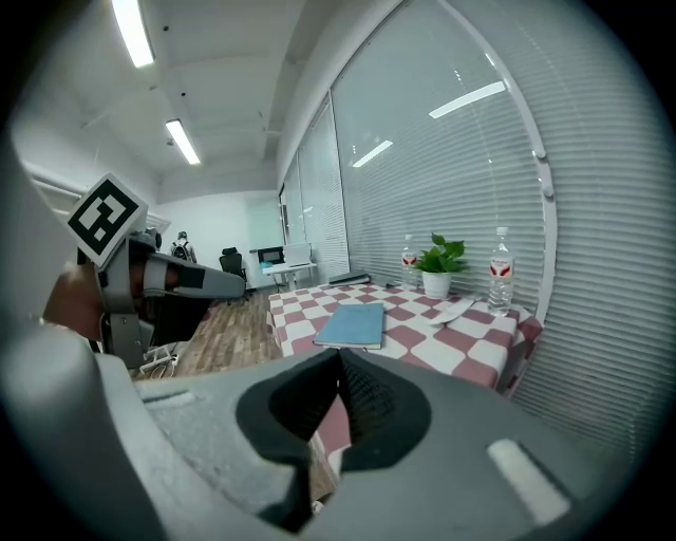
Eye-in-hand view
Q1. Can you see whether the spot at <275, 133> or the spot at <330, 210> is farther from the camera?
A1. the spot at <275, 133>

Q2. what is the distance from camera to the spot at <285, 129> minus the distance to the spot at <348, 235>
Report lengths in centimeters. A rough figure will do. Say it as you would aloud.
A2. one hundred fourteen centimetres

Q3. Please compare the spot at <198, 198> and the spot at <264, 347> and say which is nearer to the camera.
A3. the spot at <264, 347>

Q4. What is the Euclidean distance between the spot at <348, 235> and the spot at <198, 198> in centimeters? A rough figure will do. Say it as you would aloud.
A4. four hundred twenty centimetres

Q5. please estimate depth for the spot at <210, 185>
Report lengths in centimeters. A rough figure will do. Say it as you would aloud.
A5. three hundred three centimetres

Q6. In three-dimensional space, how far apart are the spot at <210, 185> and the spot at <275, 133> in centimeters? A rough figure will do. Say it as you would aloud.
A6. two hundred four centimetres

